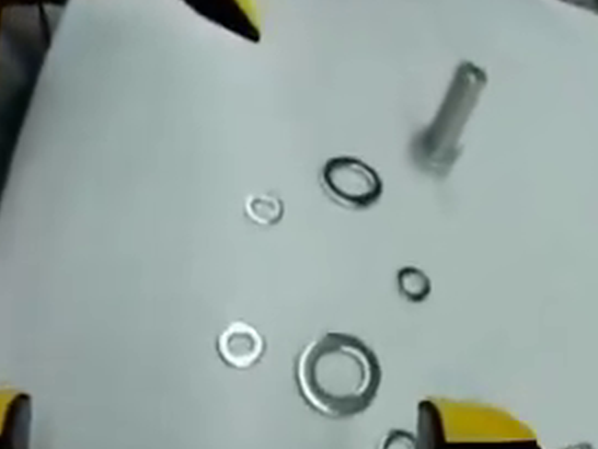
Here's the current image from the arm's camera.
Query: I'd like the distance from the camera to the spot at <399, 366>. (Unit: m)
Result: 0.195m
Query: Ranking the spot at <369, 312> and the spot at <185, 112> by distance from the camera, which comes out farther?
Result: the spot at <185, 112>
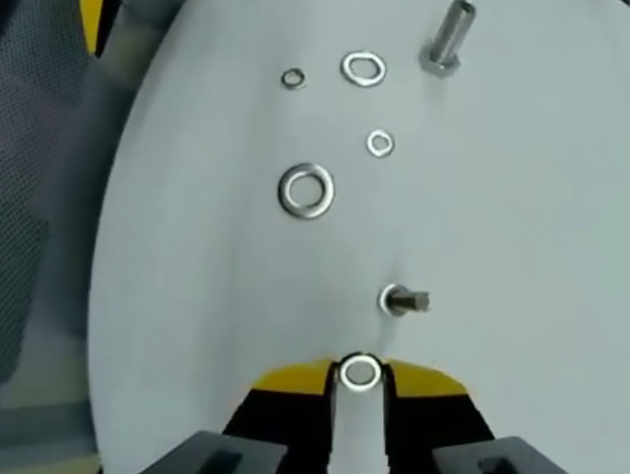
Query: I'd like the distance from the camera to the spot at <180, 258>. (Unit: m)
Result: 0.199m
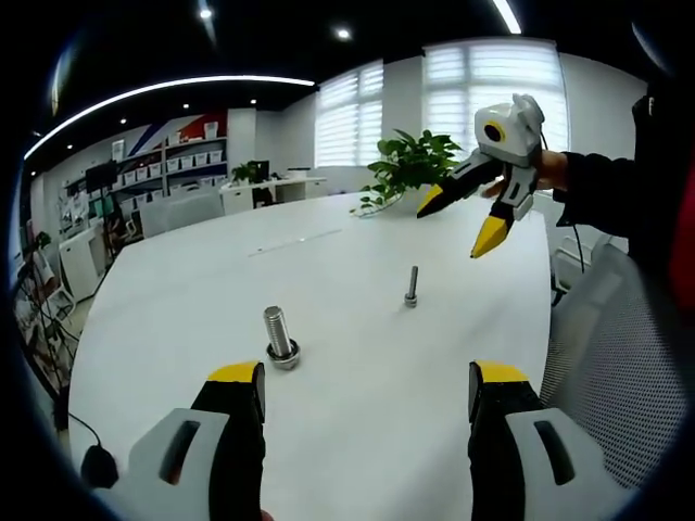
Query: I'd like the distance from the camera to the spot at <181, 312>. (Unit: m)
Result: 0.283m
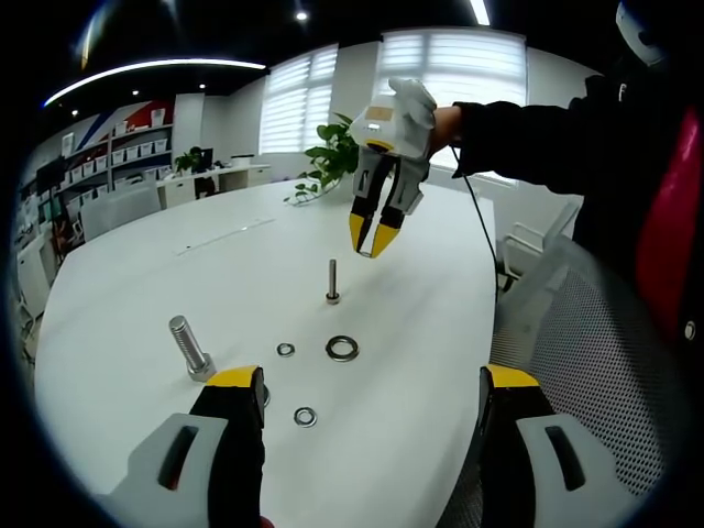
Query: I'd like the distance from the camera to the spot at <350, 378>. (Unit: m)
Result: 0.206m
